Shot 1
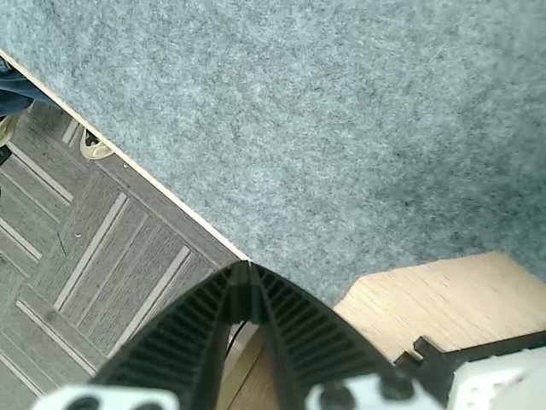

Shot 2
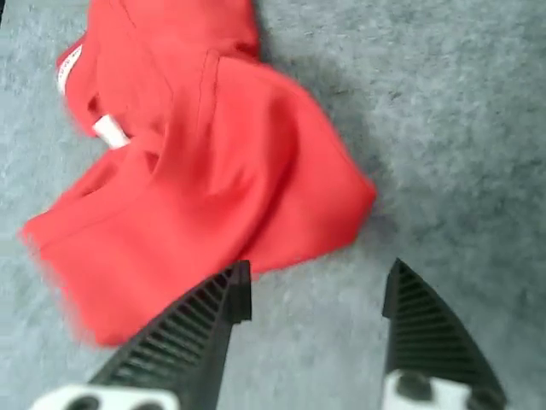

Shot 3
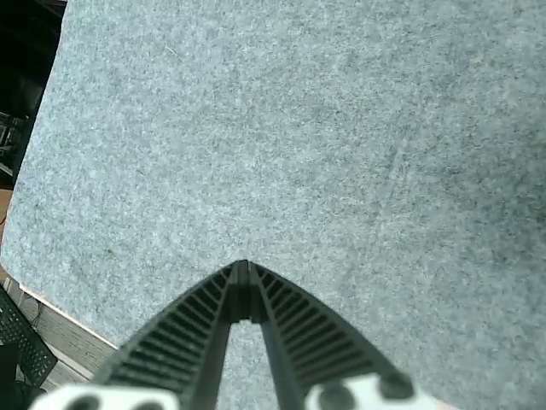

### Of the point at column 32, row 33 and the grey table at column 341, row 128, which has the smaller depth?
Of the point at column 32, row 33 and the grey table at column 341, row 128, the camera is closer to the grey table at column 341, row 128.

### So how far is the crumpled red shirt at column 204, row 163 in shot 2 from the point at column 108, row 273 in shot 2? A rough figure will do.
The estimated distance from the point at column 108, row 273 in shot 2 to the crumpled red shirt at column 204, row 163 in shot 2 is 8 cm.

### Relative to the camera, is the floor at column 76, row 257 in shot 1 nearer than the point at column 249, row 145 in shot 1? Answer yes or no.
No.

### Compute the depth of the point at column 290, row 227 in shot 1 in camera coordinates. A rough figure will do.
In camera coordinates, the point at column 290, row 227 in shot 1 has a depth of 23 cm.

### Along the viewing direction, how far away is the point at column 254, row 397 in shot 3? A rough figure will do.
The distance from the camera to the point at column 254, row 397 in shot 3 is 31 cm.

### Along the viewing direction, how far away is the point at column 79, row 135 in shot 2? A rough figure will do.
The point at column 79, row 135 in shot 2 sits 26 cm from the camera.

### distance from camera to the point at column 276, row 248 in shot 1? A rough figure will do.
The z-distance from the camera to the point at column 276, row 248 in shot 1 is 24 cm.

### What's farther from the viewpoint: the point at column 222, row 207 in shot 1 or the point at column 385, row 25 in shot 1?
Between the point at column 222, row 207 in shot 1 and the point at column 385, row 25 in shot 1, the greater distance from the camera belongs to the point at column 222, row 207 in shot 1.

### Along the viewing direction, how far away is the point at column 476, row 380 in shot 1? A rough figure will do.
From where the picture was taken, the point at column 476, row 380 in shot 1 is about 21 cm away.

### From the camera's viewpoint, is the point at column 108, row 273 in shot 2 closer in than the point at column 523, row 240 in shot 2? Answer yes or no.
No.

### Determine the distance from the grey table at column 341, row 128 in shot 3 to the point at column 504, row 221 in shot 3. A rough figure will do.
The real-world distance between the grey table at column 341, row 128 in shot 3 and the point at column 504, row 221 in shot 3 is approximately 13 cm.

